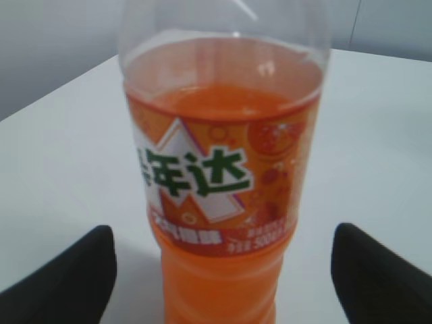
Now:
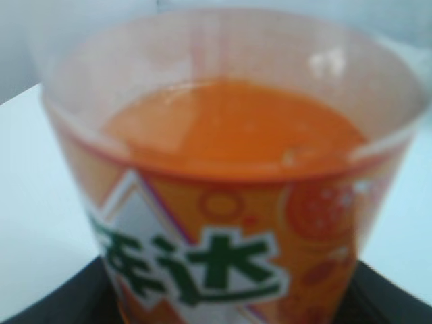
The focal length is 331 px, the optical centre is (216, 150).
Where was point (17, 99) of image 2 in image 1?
[36, 106]
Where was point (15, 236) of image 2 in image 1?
[47, 216]
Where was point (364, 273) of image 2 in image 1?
on the gripper
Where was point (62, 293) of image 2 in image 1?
on the gripper
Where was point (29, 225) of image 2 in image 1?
[58, 207]
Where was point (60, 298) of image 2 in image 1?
on the gripper
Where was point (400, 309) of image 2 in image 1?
on the gripper
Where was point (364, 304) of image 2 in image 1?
on the gripper
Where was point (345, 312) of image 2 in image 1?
on the gripper
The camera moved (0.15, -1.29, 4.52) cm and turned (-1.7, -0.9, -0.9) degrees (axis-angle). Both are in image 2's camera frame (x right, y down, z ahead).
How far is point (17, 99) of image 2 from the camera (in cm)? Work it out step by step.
Match in image 1: (36, 106)
Lens distortion: small
Without the rotation = (36, 106) rotated by (1.7, 0.9, 0.9) degrees = (43, 94)
Disparity in x = 43 − 17 = 26 px
Pixels from centre = 43 − 216 = -173 px
Depth = (focal length × move right − pixels from centre × move ahead) / disparity = (331 × 0.15 − (-173) × 4.52) / 26 = (49.65 − (-781.96)) / 26 = 831.61 / 26 = 32.0 cm
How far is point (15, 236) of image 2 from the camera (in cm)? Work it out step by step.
Match in image 1: (47, 216)
Lens distortion: small
Without the rotation = (47, 216) rotated by (1.7, 0.9, 0.9) degrees = (53, 203)
Disparity in x = 53 − 15 = 38 px
Pixels from centre = 53 − 216 = -163 px
Depth = (focal length × move right − pixels from centre × move ahead) / disparity = (331 × 0.15 − (-163) × 4.52) / 38 = (49.65 − (-736.76)) / 38 = 786.41 / 38 = 20.7 cm
